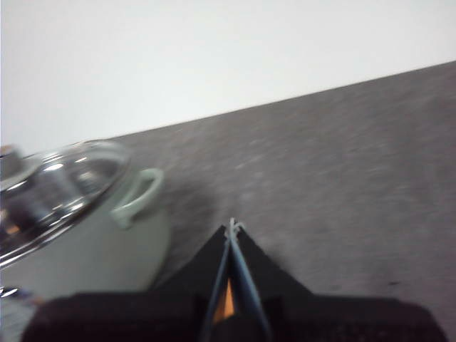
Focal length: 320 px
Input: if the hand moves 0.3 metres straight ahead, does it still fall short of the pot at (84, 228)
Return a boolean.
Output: false
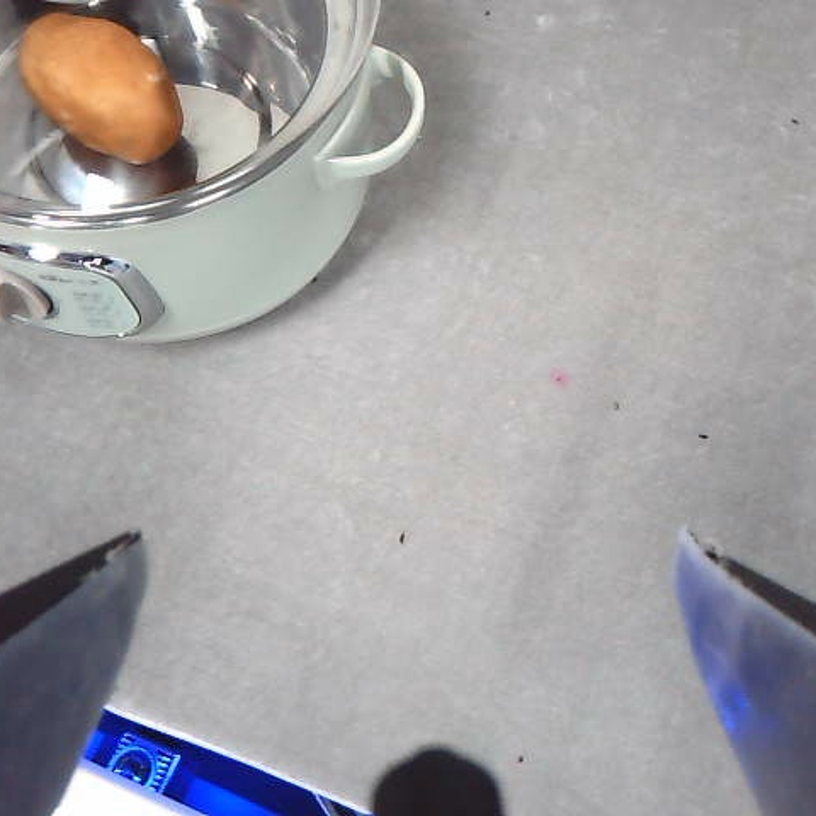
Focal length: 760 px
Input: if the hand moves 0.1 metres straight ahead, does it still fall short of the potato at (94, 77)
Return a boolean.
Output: true
